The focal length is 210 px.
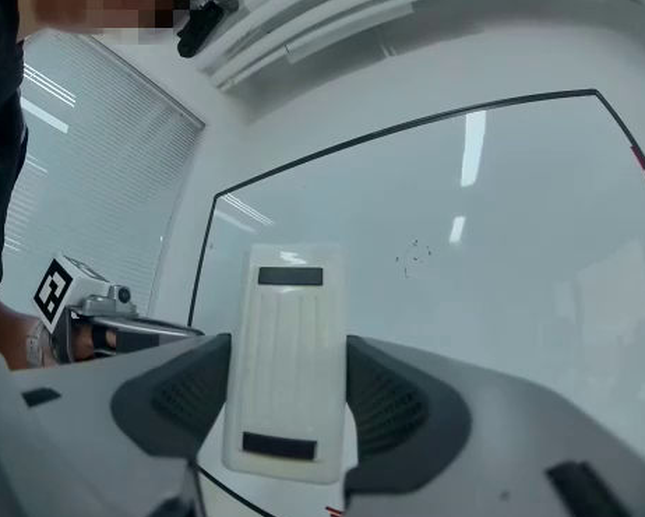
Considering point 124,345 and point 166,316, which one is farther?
point 166,316

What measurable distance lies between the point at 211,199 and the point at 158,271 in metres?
0.50

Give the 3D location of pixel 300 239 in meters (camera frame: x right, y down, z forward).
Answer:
(-0.051, -0.044, 0.497)

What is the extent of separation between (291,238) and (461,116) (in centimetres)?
51.2

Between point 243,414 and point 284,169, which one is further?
point 284,169

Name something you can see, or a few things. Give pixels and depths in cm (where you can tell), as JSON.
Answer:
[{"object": "white eraser", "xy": [286, 361], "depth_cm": 8.9}, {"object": "whiteboard", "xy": [492, 284]}]

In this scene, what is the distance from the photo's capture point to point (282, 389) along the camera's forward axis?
87mm

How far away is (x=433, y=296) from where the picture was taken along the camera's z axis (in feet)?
1.13

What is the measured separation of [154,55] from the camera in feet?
2.07

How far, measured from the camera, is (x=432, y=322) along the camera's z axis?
33.2 centimetres

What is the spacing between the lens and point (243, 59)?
2.927 ft

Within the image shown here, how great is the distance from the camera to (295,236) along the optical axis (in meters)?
0.51

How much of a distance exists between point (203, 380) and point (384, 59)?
1.55 m

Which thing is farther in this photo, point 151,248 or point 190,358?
point 151,248

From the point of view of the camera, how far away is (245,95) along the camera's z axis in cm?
124.5

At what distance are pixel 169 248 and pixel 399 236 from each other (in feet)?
3.23

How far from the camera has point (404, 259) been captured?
0.38 metres

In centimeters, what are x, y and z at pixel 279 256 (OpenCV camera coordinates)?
(-2.1, -0.1, 10.4)
